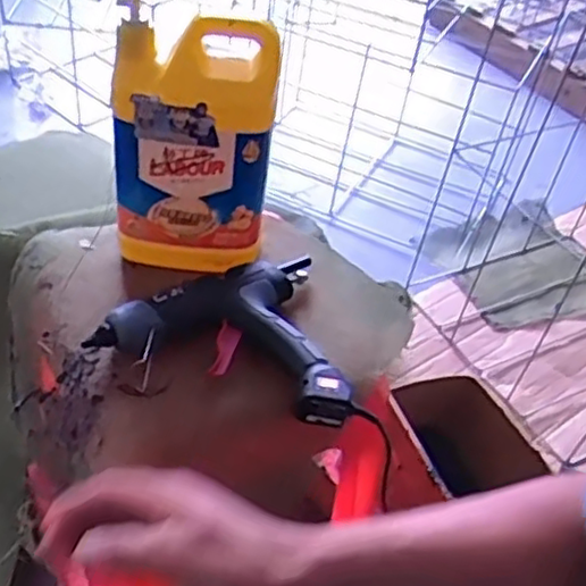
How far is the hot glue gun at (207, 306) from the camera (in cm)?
70.5
